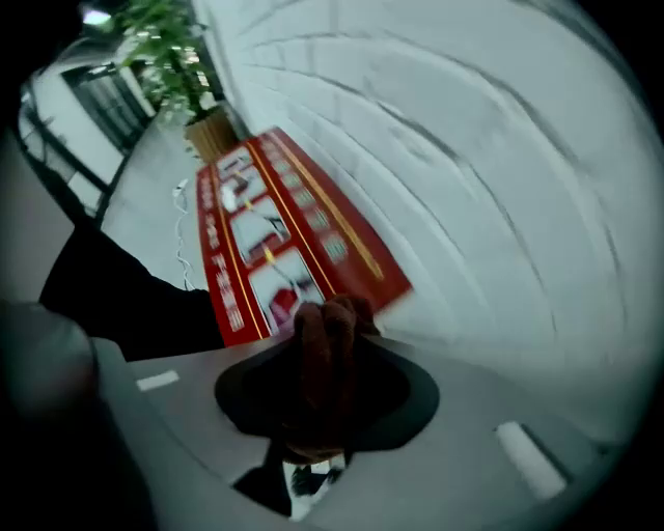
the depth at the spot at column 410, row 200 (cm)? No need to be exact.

Somewhere near 16 cm.

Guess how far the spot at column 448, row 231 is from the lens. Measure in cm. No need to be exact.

Maybe 13 cm.

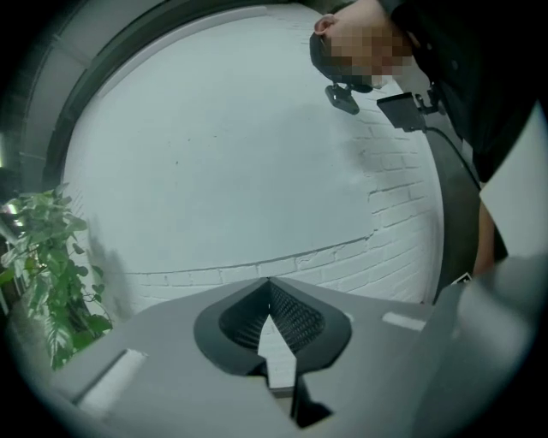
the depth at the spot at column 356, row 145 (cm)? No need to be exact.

Somewhere near 34 cm.

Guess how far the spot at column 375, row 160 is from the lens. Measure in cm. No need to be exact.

Maybe 35 cm.

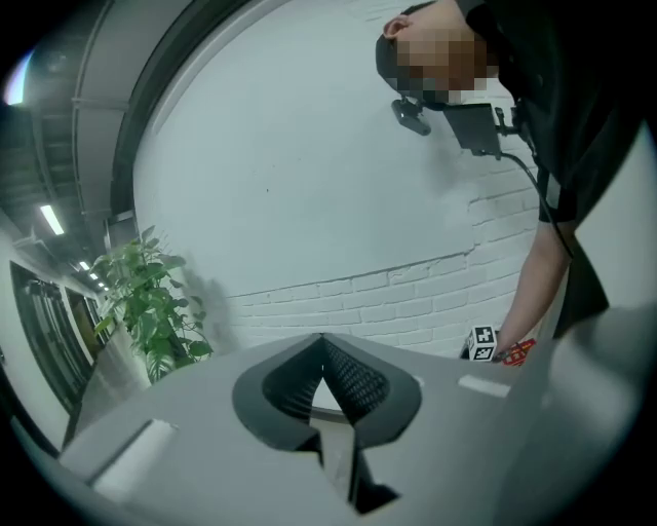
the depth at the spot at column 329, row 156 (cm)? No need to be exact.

Somewhere near 40 cm.

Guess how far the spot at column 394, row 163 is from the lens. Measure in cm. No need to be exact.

Maybe 36 cm.

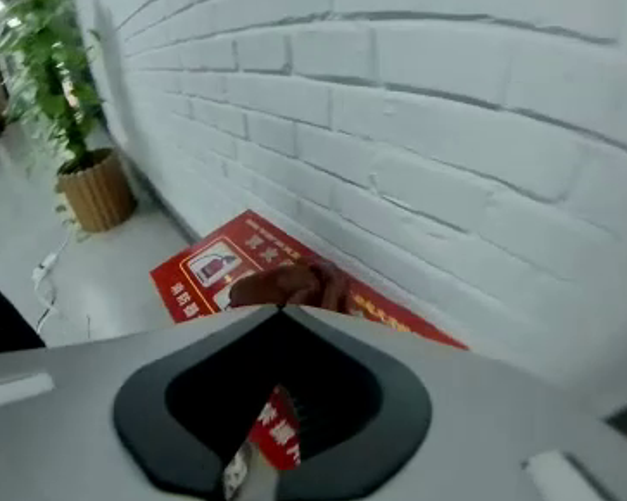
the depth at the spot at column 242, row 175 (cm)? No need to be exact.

Somewhere near 47 cm.

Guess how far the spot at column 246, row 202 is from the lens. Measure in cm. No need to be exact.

Maybe 52 cm.

